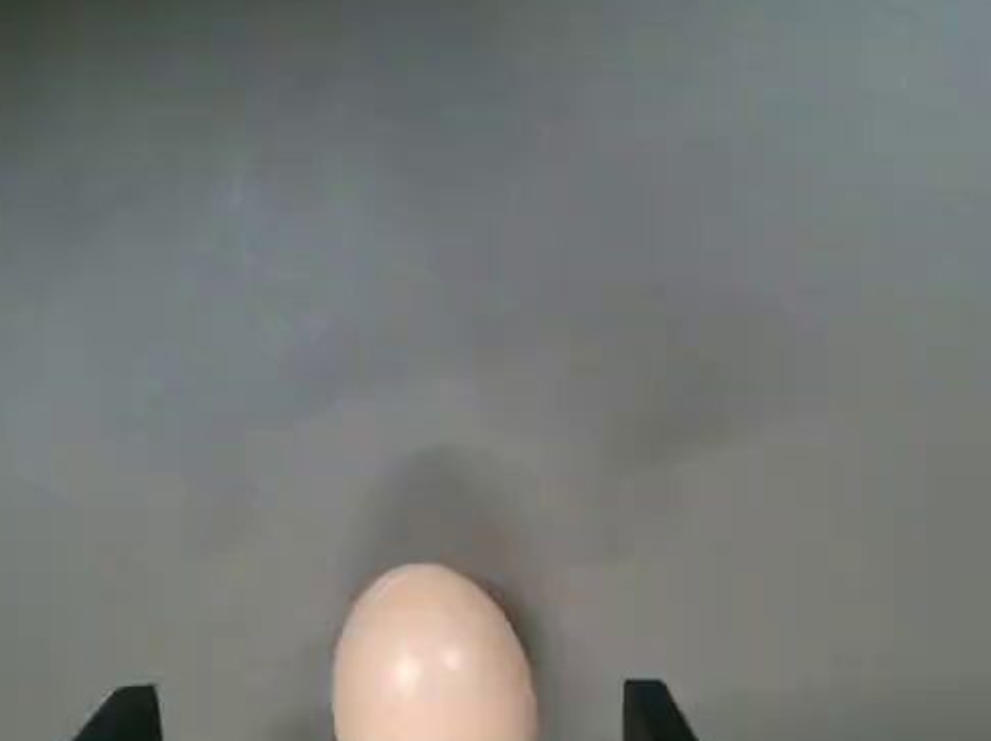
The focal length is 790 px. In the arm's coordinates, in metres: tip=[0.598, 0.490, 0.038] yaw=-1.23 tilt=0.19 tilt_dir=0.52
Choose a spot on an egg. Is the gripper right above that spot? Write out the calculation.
Egg: at (432, 685)
Spot straight below the gripper: (399, 689)
Gap right in the image ≈ 0.006 m
Gap up in the image ≈ 0.003 m
Image right, in the arm's axes = (cos(yaw), sin(yaw)) = (cos(-1.23), sin(-1.23)) = (0.334, -0.942)
Image up, in the arm's axes = (-sin(yaw), cos(yaw)) = (0.942, 0.334)
Move = gap right × image right + gap up × image up = 0.006 × (0.334, -0.942) + 0.003 × (0.942, 0.334) = (0.005, -0.005) m
New position = tip + move = (0.598, 0.490) + (0.005, -0.005) = (0.603, 0.485) m
Distance to move = √(0.005² + (-0.005)²) = 0.007 m
Lined up (within 0.02 m)? 0.007 < 0.02, so yes
